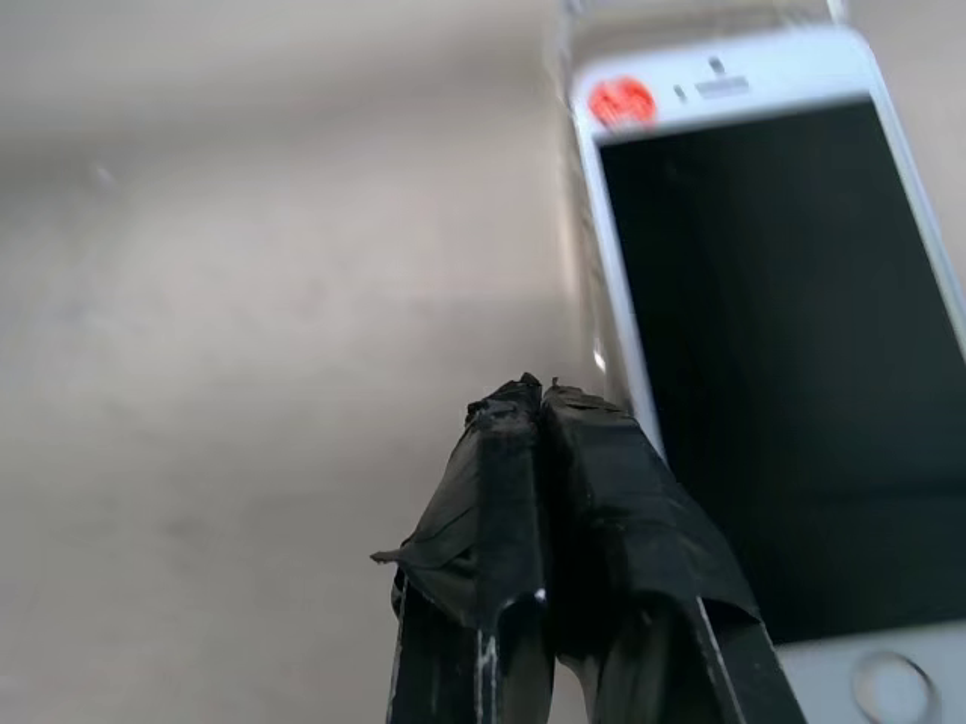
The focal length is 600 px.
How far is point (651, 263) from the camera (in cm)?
11.0
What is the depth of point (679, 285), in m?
0.108
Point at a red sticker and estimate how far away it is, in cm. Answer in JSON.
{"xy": [619, 101], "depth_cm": 11.9}
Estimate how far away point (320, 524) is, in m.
0.100
